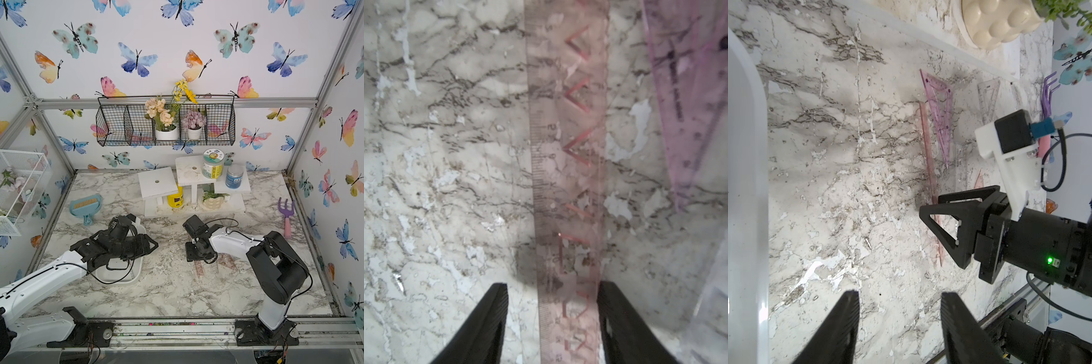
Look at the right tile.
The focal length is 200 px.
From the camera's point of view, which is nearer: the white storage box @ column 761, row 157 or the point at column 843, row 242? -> It looks like the white storage box @ column 761, row 157 is nearer.
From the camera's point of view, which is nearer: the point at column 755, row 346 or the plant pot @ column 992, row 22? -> It looks like the point at column 755, row 346 is nearer.
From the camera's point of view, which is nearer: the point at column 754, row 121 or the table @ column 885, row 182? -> It looks like the point at column 754, row 121 is nearer.
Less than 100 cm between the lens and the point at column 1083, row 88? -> yes
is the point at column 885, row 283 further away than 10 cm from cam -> yes
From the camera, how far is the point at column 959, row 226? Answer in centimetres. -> Its depth is about 20.7 cm.
